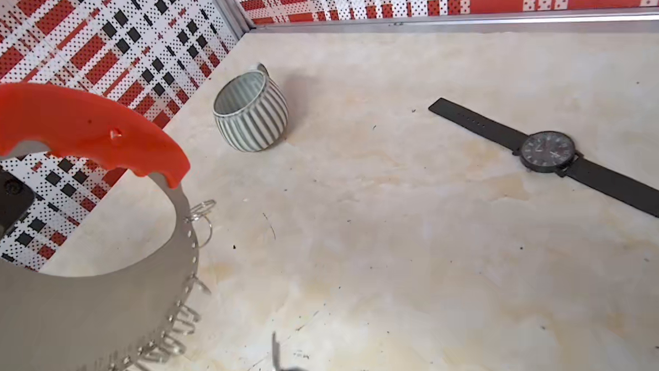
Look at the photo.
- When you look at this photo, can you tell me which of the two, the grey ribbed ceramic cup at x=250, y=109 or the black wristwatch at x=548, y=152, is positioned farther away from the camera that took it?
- The grey ribbed ceramic cup is more distant.
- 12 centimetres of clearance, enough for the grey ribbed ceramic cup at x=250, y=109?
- Yes.
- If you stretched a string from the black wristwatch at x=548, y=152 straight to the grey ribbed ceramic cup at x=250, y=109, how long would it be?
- 0.319 metres or so.
